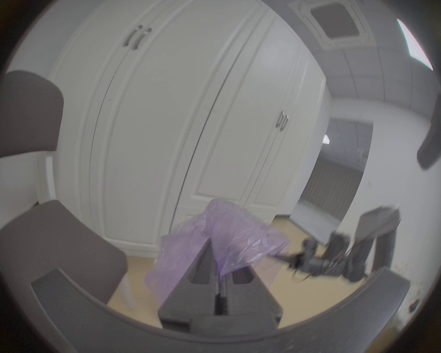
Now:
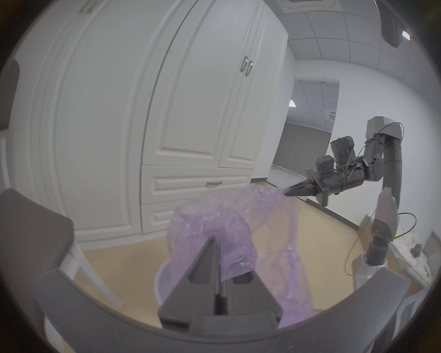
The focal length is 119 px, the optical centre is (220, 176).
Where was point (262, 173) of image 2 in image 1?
[285, 210]
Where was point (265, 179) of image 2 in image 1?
[288, 217]
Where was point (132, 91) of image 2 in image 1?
[178, 145]
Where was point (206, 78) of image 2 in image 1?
[243, 136]
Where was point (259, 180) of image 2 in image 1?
[282, 217]
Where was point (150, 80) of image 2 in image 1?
[194, 137]
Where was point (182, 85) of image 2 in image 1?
[221, 142]
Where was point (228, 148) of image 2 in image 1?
[254, 195]
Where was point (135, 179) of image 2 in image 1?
[170, 213]
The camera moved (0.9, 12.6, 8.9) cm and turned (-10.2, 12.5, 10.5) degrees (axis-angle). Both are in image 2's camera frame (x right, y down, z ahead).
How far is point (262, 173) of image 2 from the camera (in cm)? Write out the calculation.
In image 1: (285, 210)
Lens distortion: too large to triangulate
Depth by eye ~ 236.3 cm
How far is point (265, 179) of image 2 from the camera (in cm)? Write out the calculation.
In image 1: (288, 217)
Lens distortion: too large to triangulate
Depth by eye ~ 257.2 cm
